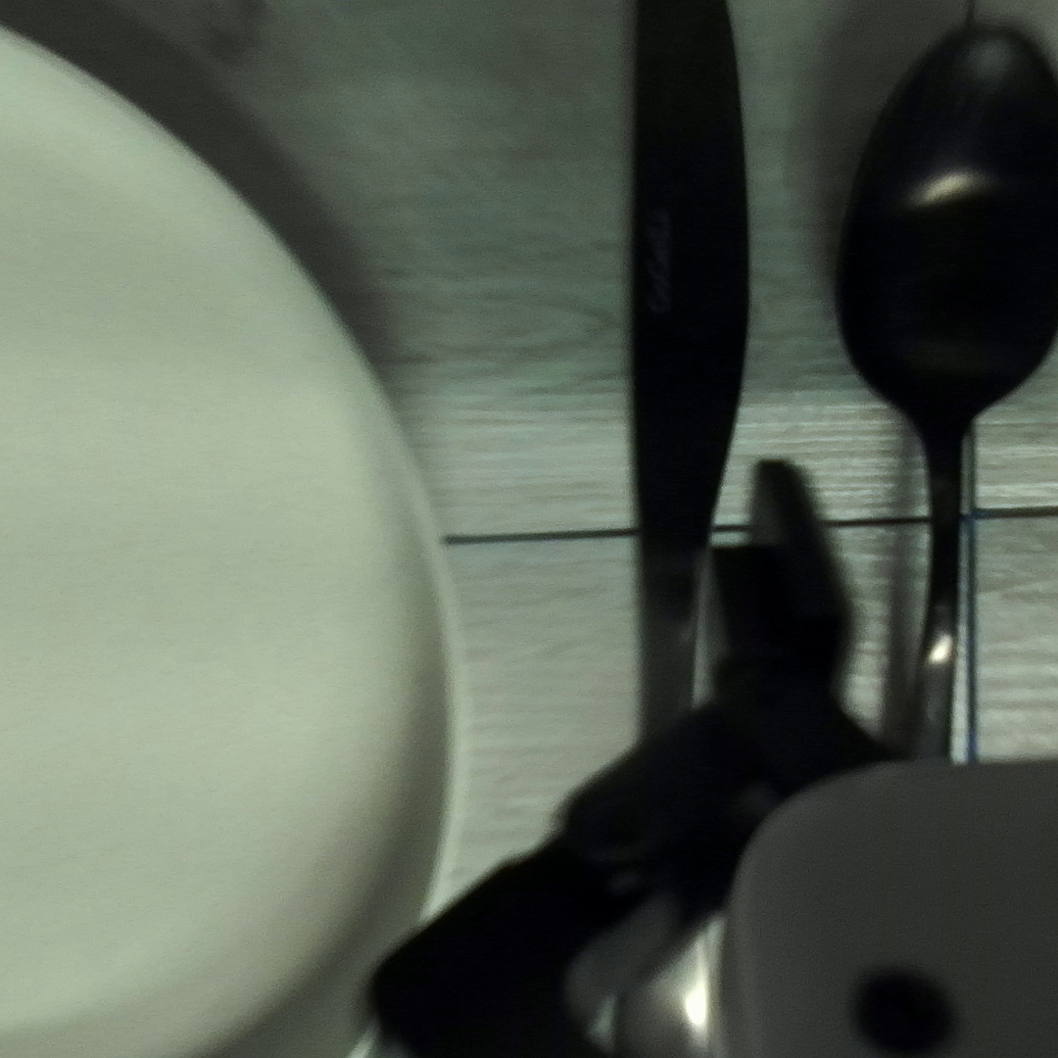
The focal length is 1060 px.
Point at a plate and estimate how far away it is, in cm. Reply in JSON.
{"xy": [68, 588], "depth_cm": 21.5}
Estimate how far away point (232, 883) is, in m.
0.223
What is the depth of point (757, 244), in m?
0.194
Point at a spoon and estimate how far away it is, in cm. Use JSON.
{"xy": [959, 215], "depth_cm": 17.4}
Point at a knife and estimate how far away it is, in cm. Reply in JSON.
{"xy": [689, 256], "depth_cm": 19.3}
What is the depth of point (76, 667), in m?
0.217
